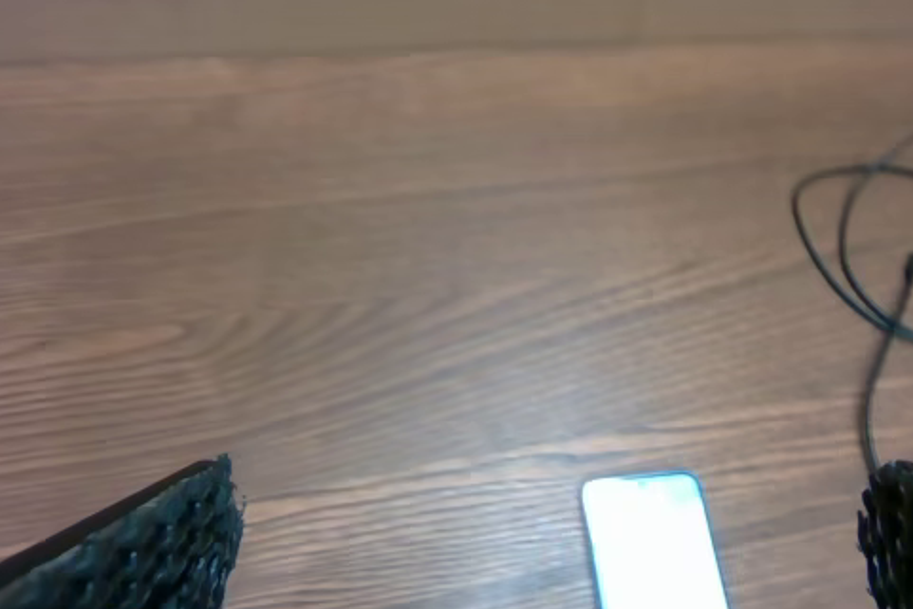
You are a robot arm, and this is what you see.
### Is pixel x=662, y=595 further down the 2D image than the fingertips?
Yes.

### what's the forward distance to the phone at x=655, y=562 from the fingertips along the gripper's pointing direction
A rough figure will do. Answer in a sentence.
Looking down the gripper's axis, the fingertips are behind the phone at x=655, y=562 by 183 millimeters.

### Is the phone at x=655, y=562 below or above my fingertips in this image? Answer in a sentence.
In the image, the phone at x=655, y=562 is below the fingertips.

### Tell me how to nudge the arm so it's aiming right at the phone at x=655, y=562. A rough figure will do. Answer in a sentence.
Lining up the fingers on the phone at x=655, y=562 means moving them 73 millimeters to the right and 241 millimeters down.

